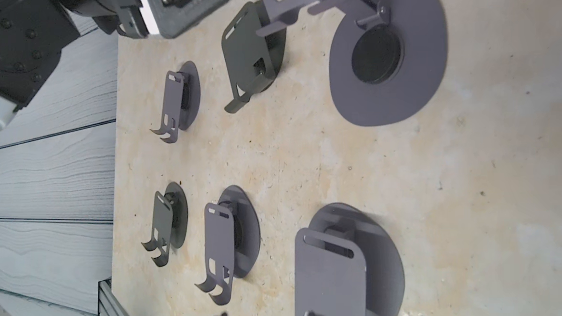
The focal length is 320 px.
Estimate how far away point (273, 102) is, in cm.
29.1
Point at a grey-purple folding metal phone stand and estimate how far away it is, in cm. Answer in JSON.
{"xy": [349, 277], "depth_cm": 19.7}
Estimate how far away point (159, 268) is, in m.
0.482
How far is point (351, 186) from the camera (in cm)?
22.3
